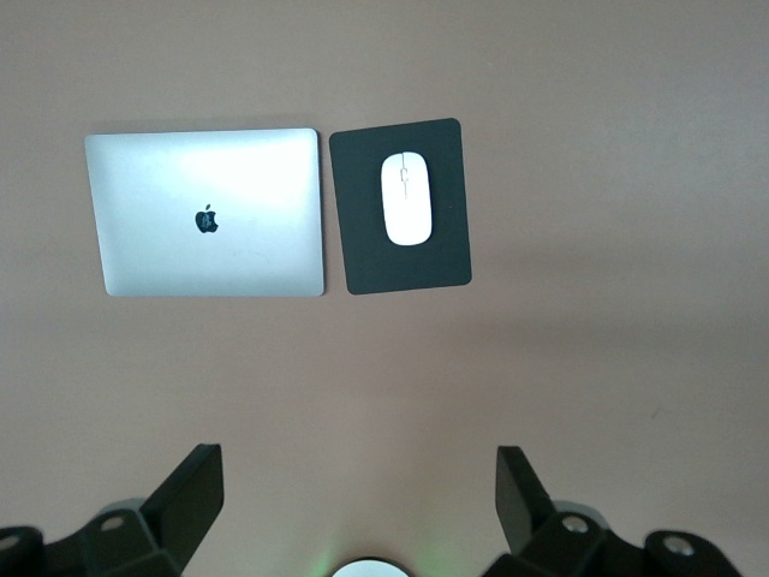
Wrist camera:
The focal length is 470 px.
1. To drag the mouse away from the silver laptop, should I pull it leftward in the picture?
No.
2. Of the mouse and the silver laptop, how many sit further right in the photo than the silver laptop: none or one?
One.
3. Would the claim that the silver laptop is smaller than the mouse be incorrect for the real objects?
Yes.
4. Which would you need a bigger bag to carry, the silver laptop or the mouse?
The silver laptop.
